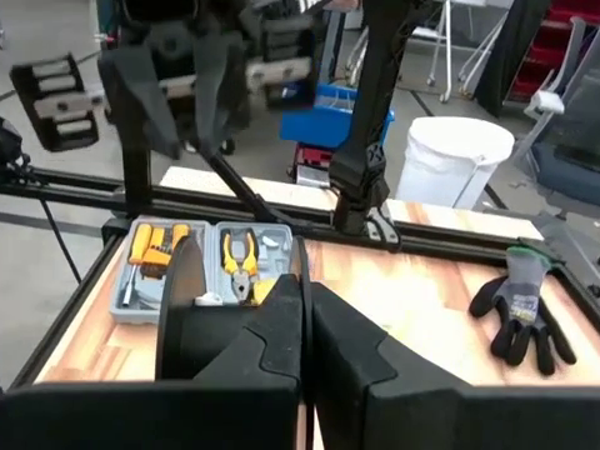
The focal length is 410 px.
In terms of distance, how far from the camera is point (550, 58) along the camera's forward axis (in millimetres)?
3796

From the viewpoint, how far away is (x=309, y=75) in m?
0.26

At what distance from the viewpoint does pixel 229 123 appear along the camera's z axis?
242mm

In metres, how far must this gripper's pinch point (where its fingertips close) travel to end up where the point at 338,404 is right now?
0.04

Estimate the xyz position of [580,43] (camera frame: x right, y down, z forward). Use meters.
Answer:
(2.014, -1.313, 3.094)

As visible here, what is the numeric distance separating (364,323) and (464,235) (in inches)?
28.51

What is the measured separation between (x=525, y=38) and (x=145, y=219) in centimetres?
415.1

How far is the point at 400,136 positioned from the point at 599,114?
4.383 ft

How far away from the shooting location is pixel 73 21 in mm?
4295

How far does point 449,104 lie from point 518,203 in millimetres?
1816

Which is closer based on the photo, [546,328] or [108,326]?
[108,326]

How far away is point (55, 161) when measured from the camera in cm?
212.2

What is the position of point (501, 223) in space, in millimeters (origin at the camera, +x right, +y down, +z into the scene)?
(397, -3, 835)

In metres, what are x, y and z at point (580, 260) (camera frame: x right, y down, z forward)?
(1.365, 0.175, 2.091)

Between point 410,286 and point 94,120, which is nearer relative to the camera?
point 94,120

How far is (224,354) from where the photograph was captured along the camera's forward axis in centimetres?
6.4

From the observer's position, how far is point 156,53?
226 millimetres

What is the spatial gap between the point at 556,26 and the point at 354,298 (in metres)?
4.18

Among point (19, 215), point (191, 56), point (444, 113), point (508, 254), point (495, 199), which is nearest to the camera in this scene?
point (191, 56)

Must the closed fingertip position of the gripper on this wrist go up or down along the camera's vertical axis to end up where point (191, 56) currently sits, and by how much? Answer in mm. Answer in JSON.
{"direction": "up", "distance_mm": 118}

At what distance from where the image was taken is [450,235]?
743 mm

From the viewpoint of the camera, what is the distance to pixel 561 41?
3.73 metres

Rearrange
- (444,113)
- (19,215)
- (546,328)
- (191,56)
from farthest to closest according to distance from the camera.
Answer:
(444,113)
(19,215)
(546,328)
(191,56)

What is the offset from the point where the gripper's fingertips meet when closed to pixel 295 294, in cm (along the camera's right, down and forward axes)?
(-0.2, -0.3, -1.5)

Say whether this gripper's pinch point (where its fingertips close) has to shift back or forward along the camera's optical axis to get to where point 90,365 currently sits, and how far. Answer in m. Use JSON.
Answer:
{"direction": "forward", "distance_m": 0.313}

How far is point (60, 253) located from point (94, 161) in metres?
0.79

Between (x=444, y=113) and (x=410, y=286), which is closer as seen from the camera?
(x=410, y=286)
